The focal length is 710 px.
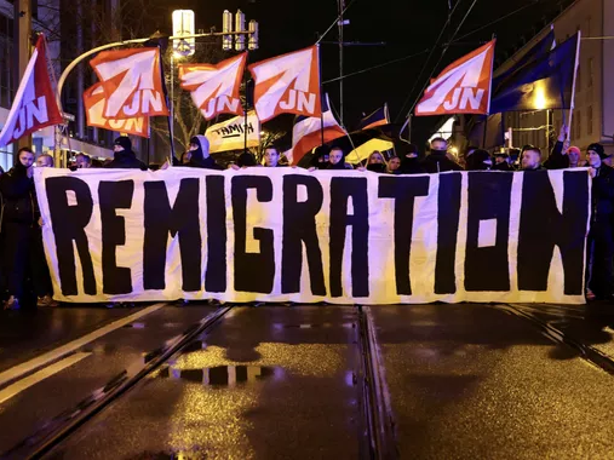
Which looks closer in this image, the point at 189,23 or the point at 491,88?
the point at 491,88

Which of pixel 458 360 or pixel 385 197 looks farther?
pixel 385 197

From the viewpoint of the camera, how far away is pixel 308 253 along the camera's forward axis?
27.8ft

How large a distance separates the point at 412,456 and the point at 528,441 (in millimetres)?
656

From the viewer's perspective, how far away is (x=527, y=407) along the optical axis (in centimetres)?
416

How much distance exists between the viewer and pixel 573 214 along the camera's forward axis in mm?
8302

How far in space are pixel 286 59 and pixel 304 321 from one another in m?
4.83

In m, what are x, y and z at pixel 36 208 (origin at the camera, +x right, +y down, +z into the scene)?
(-3.36, -0.26, 8.88)

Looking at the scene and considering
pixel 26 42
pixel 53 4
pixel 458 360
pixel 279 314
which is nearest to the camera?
pixel 458 360

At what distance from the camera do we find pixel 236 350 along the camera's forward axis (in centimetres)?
584

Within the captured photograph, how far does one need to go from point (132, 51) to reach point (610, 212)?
6983 mm

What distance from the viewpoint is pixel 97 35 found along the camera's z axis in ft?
101

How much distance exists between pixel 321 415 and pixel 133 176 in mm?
5484

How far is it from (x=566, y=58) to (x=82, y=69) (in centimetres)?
2781

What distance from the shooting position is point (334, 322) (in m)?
7.20

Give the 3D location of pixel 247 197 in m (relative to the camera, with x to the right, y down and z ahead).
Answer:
(-0.72, -0.39, 8.64)

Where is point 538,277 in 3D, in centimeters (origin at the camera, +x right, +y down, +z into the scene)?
(271, 56, 830)

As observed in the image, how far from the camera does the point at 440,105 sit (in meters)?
10.4

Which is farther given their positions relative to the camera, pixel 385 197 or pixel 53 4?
pixel 53 4

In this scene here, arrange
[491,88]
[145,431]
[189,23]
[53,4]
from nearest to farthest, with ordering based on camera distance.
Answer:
[145,431]
[491,88]
[189,23]
[53,4]

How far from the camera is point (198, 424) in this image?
3.91m

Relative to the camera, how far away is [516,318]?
7.30 meters

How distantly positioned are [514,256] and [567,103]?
10.4ft
